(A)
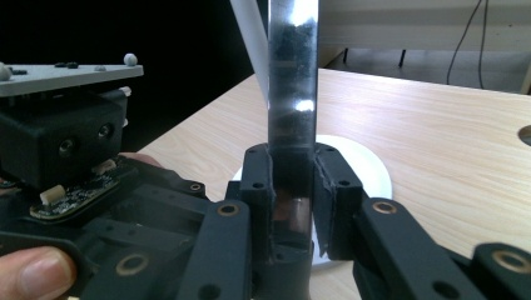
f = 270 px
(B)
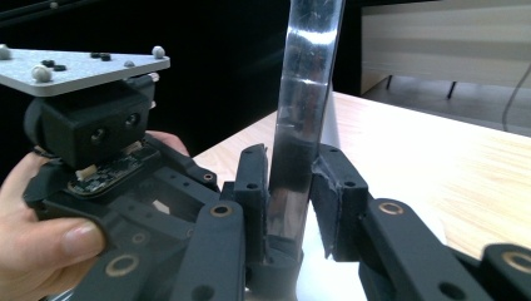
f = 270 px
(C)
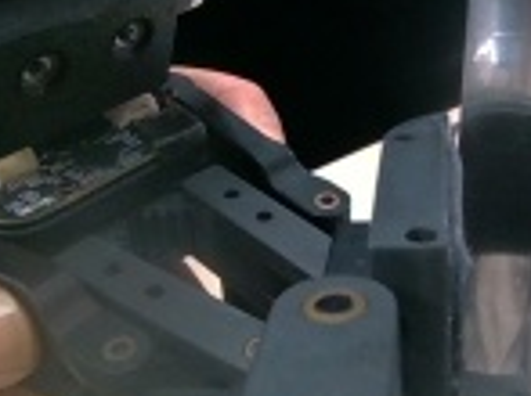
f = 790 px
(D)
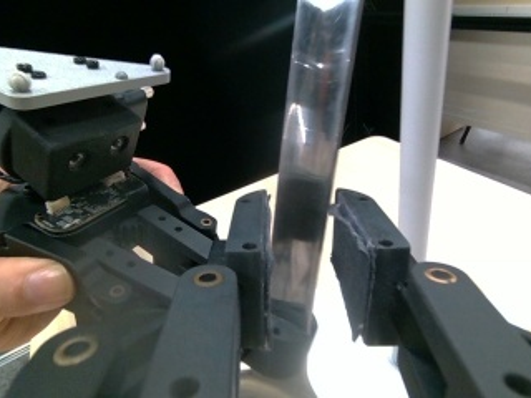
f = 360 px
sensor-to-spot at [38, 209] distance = 14.8 cm
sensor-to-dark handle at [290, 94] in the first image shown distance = 9.2 cm
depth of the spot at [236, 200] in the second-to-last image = 16.6 cm
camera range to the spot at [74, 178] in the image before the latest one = 16.5 cm
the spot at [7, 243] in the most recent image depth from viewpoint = 13.6 cm
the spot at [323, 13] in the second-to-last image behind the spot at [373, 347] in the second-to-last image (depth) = 92.7 cm
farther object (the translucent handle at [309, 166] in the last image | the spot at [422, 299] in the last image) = the translucent handle at [309, 166] in the last image
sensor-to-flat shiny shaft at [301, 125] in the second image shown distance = 9.2 cm
